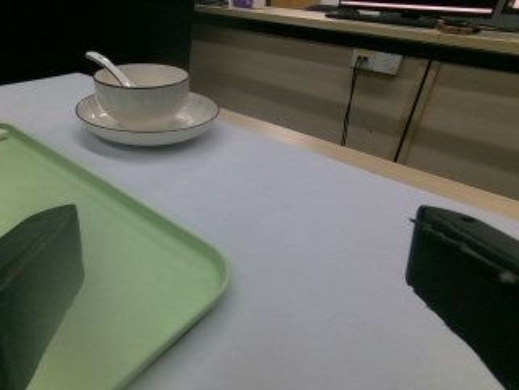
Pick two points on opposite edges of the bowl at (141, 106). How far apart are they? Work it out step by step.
Physical span ≈ 10.1 cm
Edges: (96, 97), (185, 97)
Span in the image = 185 - 96 = 89 px
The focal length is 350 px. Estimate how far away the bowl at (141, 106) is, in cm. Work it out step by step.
Distance = focal length · physical span / span in the image = 350 · 10.1 / 89 = 39.7 cm
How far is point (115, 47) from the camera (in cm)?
100.7
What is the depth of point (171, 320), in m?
0.209
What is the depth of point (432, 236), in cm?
7.9
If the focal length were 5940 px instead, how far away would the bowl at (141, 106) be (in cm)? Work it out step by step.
Distance = focal length · physical span / span in the image = 5940 · 10.1 / 89 = 674.1 cm
